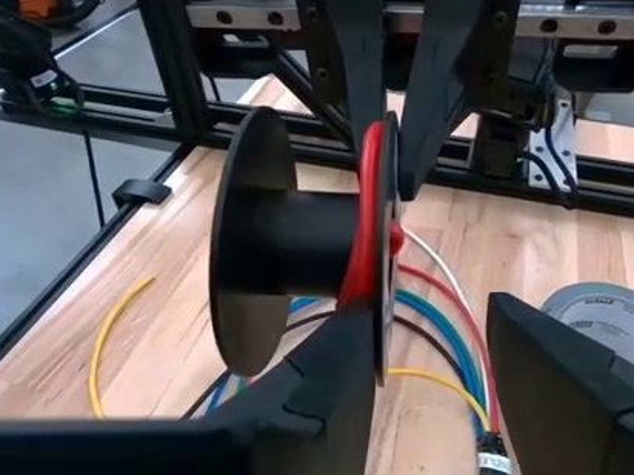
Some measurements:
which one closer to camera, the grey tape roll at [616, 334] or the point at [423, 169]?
the point at [423, 169]

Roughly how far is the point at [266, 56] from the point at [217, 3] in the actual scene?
1.2 inches

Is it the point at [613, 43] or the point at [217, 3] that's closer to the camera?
the point at [613, 43]

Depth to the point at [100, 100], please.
27.6 inches

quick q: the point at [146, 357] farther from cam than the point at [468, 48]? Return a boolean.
true

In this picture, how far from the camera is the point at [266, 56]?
8.6 inches

